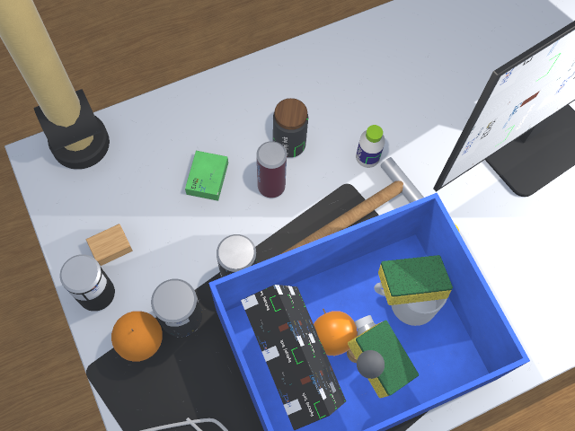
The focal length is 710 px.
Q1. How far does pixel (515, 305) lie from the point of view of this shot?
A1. 127 cm

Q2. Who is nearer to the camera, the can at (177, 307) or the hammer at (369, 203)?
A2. The can

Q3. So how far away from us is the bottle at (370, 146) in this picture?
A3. 130 cm

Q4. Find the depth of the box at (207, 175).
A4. 132 cm

